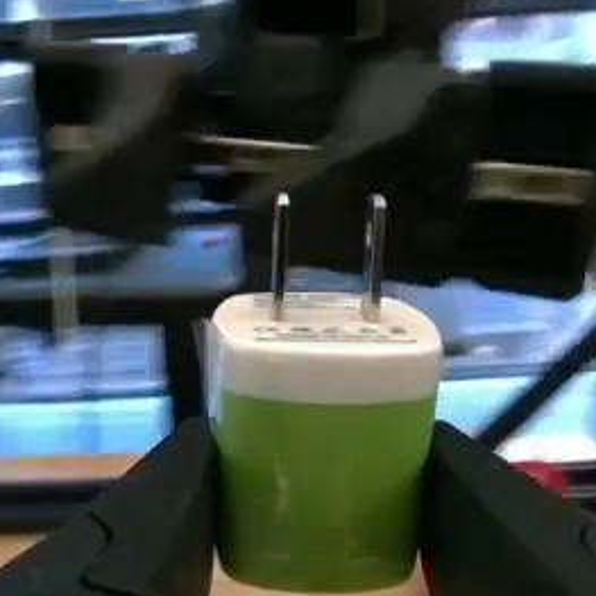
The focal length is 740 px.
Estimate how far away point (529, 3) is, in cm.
314.2
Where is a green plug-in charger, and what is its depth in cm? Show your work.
Location: (322, 361)
Edges: (211, 395), (436, 395)
Size in pixels = 436 - 211 = 225 px
Actual size: about 2.9 cm
Distance = focal length * actual size / size in pixels = 740 * 2.9 / 225 = 9.5 cm
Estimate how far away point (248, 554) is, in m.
0.096
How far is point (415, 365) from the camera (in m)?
0.093
